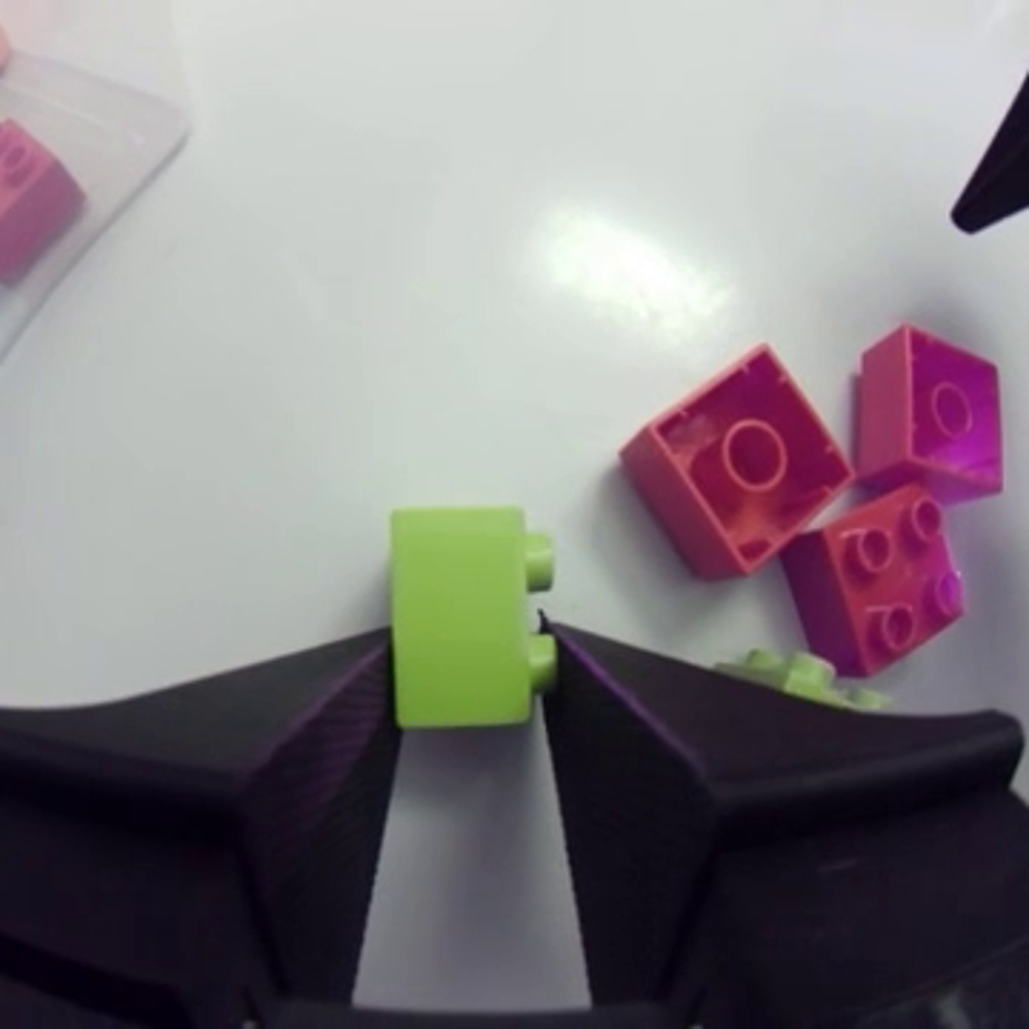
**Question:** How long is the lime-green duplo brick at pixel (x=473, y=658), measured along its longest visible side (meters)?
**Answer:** 0.031

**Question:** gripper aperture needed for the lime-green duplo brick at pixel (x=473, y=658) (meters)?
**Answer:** 0.019

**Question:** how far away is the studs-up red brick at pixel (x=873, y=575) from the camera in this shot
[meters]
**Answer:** 0.105

